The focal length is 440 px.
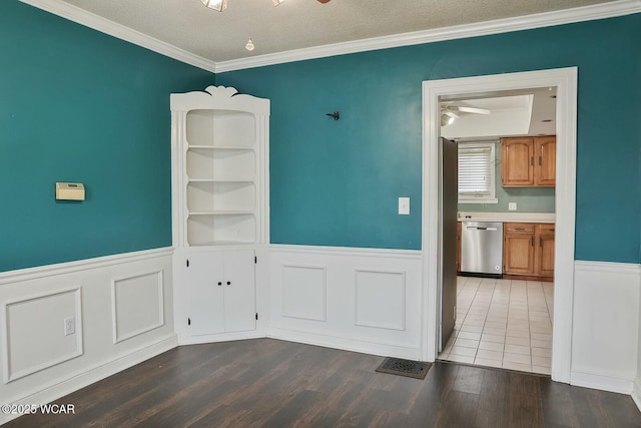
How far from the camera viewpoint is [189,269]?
12.3 ft

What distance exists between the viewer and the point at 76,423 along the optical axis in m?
2.48

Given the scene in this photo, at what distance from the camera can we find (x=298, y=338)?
3.85m

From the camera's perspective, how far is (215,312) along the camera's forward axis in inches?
150

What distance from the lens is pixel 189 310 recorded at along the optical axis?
377 centimetres

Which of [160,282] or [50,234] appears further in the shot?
[160,282]

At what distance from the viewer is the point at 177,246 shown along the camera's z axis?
12.3 ft

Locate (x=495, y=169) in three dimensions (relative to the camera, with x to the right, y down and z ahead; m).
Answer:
(2.91, -0.73, 7.28)

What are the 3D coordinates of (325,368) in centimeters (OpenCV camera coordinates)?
(3, 116, 328)

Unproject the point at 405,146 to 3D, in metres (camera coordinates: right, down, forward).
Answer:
(0.67, -0.53, 3.45)

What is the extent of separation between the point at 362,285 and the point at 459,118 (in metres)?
4.42

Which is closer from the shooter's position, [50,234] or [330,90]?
[50,234]

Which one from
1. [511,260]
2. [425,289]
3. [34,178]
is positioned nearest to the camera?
[34,178]

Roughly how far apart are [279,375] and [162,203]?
66.7 inches

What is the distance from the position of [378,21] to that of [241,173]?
70.7 inches

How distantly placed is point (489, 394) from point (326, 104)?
99.3 inches

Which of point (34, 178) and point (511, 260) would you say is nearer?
point (34, 178)

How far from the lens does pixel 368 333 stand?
11.9ft

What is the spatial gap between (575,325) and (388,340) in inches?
53.0

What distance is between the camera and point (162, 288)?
3.63 meters

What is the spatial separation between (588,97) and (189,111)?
10.2 ft

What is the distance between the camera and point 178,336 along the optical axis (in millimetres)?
3758

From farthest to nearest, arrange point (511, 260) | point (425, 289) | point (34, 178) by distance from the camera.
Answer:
point (511, 260) > point (425, 289) > point (34, 178)
